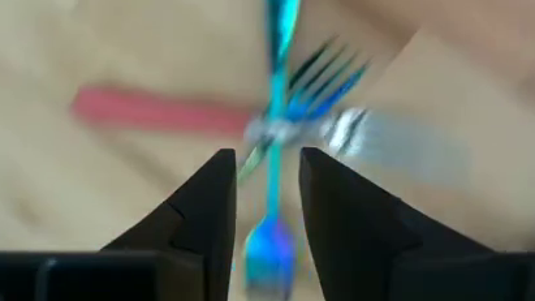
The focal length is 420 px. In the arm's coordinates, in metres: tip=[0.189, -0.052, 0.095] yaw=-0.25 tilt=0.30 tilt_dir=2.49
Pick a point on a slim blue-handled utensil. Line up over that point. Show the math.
Slim blue-handled utensil: at (268, 246)
Where the gripper would land: (312, 81)
Gap right in the picture ≈ -0.019 m
Gap up in the picture ≈ -0.092 m
Picture right, in the arm's axes = (cos(yaw), sin(yaw)) = (cos(-0.25), sin(-0.25)) = (0.969, -0.247)
Picture up, in the arm's axes = (-sin(yaw), cos(yaw)) = (0.247, 0.969)
Move = gap right * picture right + gap up * picture up = -0.019 * (0.969, -0.247) + (-0.092) * (0.247, 0.969) = (-0.041, -0.084) m
New position = tip + move = (0.189, -0.052) + (-0.041, -0.084) = (0.148, -0.136) m
Length of the move = sqrt((-0.041)^2 + (-0.084)^2) = 0.093 m
Already lined up (within 0.02 m)? 0.093 >= 0.02, so no
